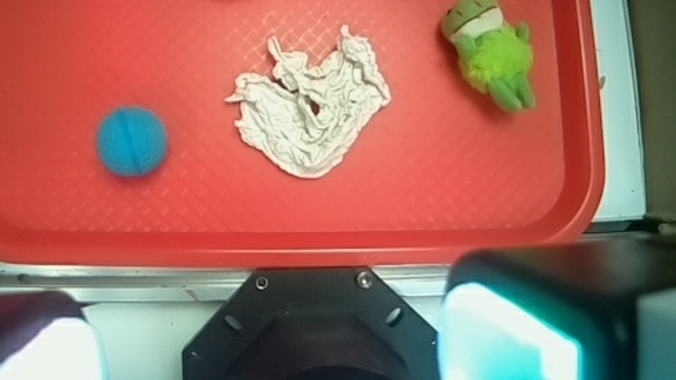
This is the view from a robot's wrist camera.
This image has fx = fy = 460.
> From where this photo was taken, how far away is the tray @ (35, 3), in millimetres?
305 millimetres.
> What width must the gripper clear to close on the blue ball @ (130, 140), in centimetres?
4.2 centimetres.
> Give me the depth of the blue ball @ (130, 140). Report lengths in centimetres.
27.3 centimetres.
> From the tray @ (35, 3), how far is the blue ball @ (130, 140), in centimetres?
12.5 centimetres.
